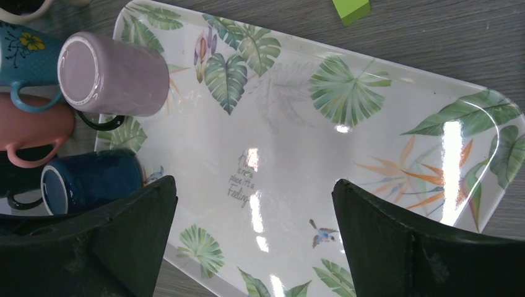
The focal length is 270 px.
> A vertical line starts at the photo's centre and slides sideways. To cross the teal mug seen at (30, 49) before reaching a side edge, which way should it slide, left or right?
left
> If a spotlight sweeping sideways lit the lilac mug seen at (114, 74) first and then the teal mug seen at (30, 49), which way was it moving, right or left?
left
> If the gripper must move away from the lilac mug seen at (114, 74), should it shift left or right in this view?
right
